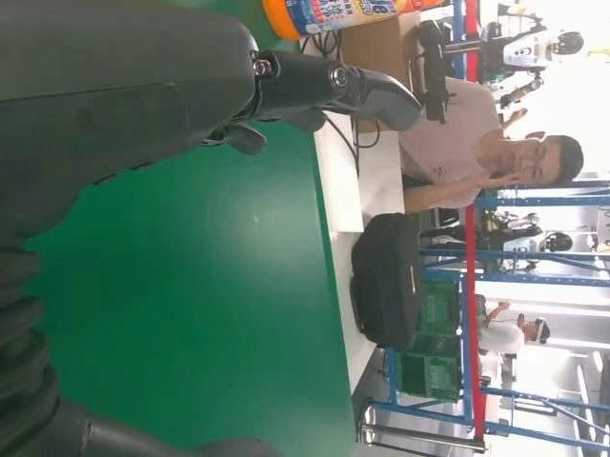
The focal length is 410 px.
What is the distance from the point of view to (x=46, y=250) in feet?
0.942

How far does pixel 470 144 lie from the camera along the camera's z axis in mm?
1271

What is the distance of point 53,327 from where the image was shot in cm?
28.9

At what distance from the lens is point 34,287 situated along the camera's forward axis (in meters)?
0.279

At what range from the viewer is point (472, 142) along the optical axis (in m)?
1.270
